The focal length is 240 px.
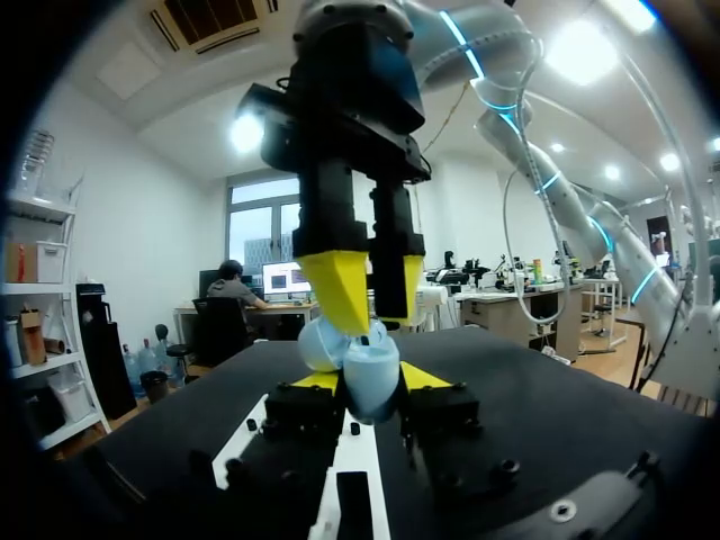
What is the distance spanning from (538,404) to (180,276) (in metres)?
3.022

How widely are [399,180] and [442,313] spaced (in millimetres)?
2604

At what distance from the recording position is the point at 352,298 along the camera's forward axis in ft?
0.307

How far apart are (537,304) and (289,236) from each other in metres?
2.865

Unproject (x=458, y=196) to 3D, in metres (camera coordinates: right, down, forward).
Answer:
(1.105, -0.989, 2.719)

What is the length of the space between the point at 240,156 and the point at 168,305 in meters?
1.897

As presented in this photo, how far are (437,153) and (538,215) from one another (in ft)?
5.874

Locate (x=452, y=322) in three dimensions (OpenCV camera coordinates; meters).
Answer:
(0.933, 0.536, 2.536)

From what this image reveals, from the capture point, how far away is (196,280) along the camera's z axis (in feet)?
7.738

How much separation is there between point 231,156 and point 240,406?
115.51 inches

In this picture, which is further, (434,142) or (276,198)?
(276,198)

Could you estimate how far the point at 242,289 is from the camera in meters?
1.825

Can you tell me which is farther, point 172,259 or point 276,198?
point 276,198

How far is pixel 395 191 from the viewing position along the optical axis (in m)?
0.130

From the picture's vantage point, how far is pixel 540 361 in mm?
320

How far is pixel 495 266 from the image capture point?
2.718 m

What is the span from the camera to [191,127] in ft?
4.808

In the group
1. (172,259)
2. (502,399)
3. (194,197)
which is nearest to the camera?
(502,399)

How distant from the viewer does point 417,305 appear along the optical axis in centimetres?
120.1

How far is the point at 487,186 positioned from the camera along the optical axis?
8.963 feet

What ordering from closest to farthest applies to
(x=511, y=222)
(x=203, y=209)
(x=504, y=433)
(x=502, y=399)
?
(x=504, y=433) → (x=502, y=399) → (x=203, y=209) → (x=511, y=222)

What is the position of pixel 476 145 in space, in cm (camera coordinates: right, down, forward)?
(133.0, -162.4, 243.8)
